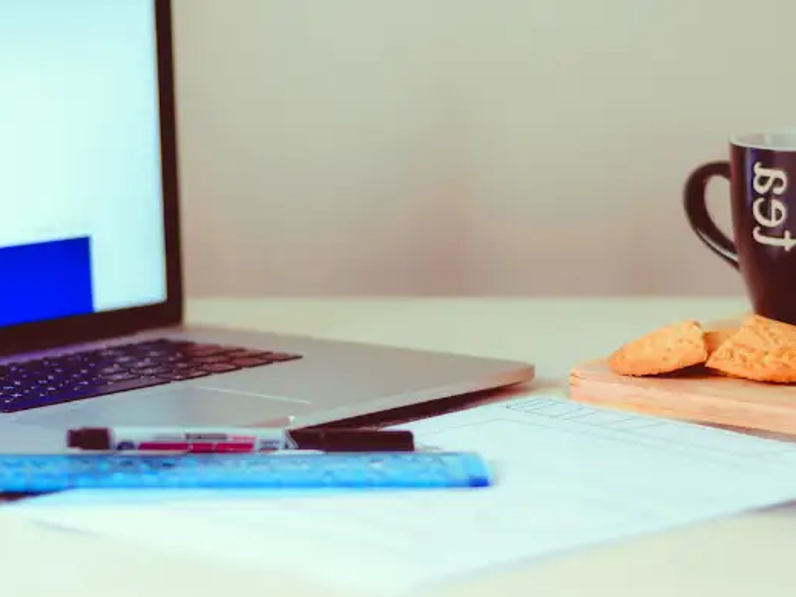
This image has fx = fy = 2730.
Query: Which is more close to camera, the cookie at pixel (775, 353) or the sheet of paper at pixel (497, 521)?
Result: the sheet of paper
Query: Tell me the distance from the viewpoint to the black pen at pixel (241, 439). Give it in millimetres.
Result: 1115 millimetres
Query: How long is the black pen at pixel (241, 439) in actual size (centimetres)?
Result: 14.2 centimetres
